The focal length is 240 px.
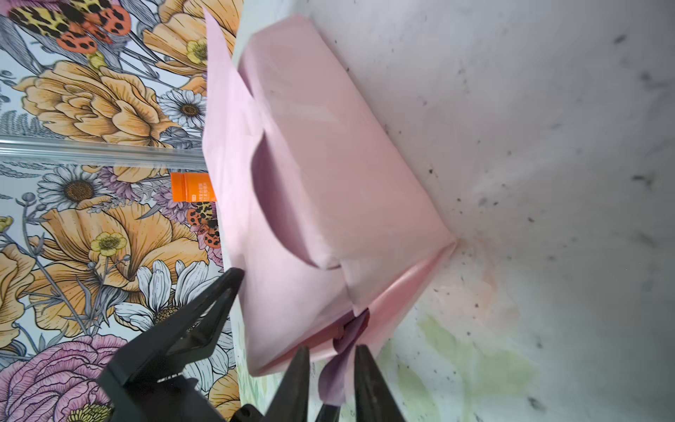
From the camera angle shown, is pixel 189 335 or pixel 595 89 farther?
pixel 189 335

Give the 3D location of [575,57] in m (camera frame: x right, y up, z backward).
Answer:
(0.082, 0.052, -0.079)

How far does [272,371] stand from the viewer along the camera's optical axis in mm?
153

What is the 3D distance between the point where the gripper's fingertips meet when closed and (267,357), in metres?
0.072

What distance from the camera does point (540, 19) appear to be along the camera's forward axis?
8.6cm

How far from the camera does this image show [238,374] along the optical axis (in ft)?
1.916

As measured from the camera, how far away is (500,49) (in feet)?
0.315

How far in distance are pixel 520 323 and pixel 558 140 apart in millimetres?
68

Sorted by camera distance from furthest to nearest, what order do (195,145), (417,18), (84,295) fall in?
(195,145) > (84,295) > (417,18)

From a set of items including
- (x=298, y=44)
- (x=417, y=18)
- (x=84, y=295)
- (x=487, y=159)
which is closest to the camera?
(x=487, y=159)

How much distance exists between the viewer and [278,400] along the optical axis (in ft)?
0.218

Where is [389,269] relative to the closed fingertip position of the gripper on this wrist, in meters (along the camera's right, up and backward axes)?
(0.026, 0.031, -0.010)

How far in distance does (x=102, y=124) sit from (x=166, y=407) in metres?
0.705

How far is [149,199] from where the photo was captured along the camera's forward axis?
668 mm

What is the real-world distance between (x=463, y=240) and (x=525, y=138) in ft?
0.151

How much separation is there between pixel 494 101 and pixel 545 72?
0.055ft

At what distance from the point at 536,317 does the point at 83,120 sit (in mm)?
831

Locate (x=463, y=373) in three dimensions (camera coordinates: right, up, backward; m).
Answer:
(0.066, -0.070, -0.119)

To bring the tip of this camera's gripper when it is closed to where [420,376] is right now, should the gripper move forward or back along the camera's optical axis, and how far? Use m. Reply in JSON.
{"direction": "forward", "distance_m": 0.045}

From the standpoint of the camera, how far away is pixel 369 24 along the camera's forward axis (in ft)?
0.496

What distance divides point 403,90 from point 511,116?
2.32 inches

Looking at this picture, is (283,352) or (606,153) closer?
(606,153)

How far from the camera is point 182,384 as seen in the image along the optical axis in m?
0.160

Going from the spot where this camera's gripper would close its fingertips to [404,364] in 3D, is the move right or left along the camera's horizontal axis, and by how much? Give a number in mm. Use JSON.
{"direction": "right", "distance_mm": 48}

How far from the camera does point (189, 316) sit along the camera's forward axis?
0.148 m

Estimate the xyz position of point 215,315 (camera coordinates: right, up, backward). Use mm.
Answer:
(-86, -64, -177)

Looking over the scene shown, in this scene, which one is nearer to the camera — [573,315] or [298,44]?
[573,315]
